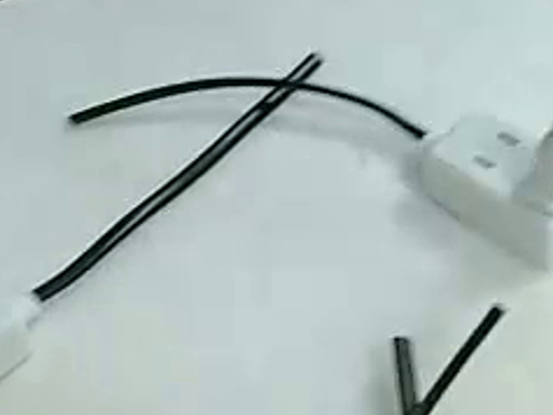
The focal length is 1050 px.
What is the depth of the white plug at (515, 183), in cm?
31.6
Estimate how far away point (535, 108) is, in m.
0.343
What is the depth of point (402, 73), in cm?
35.8
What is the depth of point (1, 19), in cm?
39.2
